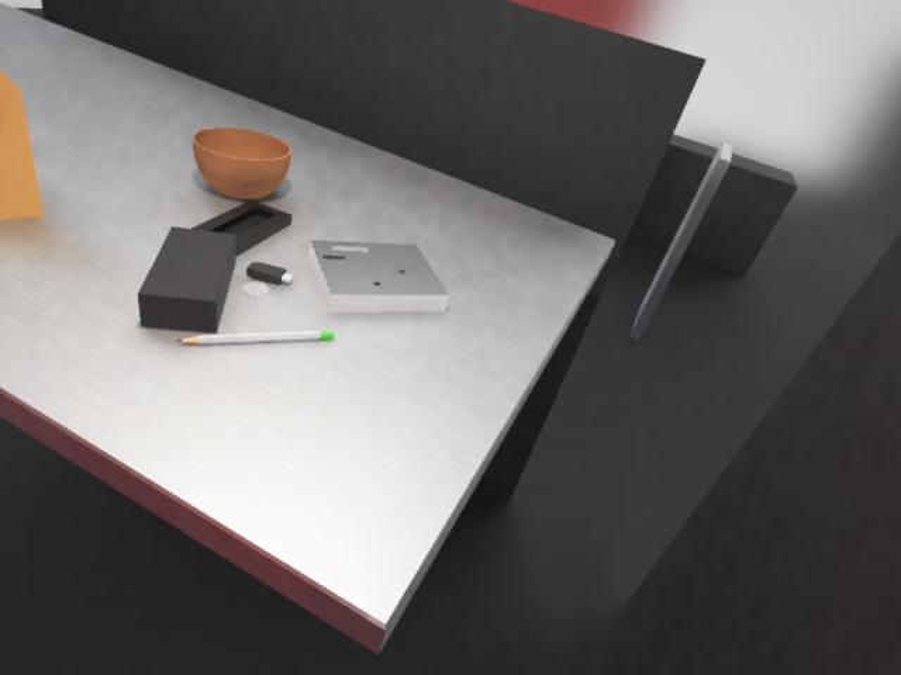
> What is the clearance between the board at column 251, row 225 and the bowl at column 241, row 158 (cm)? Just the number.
1.5
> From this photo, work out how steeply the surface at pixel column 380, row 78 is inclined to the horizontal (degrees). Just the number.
90
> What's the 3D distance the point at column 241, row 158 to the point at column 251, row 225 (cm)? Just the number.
15.7
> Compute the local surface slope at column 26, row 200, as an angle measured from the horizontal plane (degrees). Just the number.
90
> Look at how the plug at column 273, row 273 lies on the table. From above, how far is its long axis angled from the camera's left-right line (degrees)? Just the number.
6
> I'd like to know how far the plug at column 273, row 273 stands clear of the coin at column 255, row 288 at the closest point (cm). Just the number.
0.5
